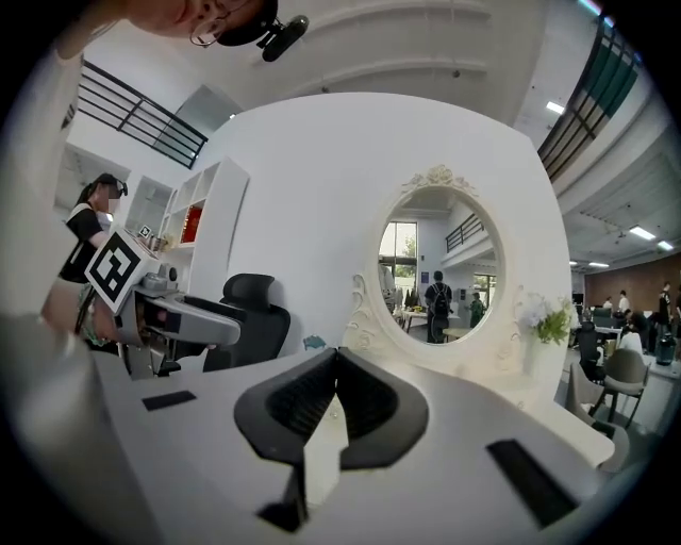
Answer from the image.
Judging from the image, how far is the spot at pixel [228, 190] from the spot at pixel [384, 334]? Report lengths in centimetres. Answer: about 126.2 cm
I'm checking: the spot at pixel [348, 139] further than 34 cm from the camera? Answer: yes
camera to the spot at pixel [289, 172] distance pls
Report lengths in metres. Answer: about 0.903 m
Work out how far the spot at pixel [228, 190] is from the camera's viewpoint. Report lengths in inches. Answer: about 35.4 in
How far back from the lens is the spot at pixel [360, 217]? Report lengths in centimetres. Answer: about 68.2 cm
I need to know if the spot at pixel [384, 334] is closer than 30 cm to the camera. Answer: no
